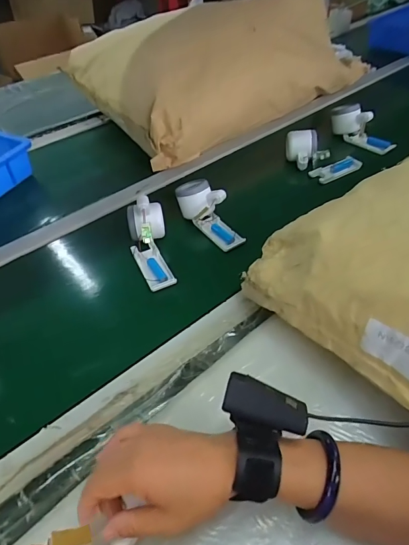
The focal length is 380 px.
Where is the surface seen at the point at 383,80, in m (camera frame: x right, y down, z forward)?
(0.498, -0.535, 1.060)

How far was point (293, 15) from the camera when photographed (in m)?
0.88

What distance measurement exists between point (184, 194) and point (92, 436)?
0.39 m

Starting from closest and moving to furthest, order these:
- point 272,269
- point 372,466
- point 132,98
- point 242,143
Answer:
point 372,466 < point 272,269 < point 132,98 < point 242,143

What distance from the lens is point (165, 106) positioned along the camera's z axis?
2.351 feet

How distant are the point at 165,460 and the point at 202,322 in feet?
0.76

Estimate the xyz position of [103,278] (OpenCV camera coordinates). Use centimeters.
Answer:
(-16.4, 1.0, 62.2)

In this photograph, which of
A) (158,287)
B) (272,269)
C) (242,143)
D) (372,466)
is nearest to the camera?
(372,466)

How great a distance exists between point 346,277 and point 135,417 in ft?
0.89

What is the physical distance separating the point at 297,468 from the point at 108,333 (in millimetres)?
346

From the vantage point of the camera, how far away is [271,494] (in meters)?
0.29

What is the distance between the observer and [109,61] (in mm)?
840

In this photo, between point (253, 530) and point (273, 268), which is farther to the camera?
point (273, 268)

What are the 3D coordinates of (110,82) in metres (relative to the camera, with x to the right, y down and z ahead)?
(-0.202, -0.412, 0.824)

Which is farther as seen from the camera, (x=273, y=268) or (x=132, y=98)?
(x=132, y=98)

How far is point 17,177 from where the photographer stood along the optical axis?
2.525 feet

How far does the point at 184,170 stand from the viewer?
79.4 centimetres

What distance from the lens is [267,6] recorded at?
33.08 inches

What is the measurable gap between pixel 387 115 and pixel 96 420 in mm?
1091

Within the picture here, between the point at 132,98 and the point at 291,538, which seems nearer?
the point at 291,538

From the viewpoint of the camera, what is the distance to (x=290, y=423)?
310 mm

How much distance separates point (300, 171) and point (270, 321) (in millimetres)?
391

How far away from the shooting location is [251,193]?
3.283 ft
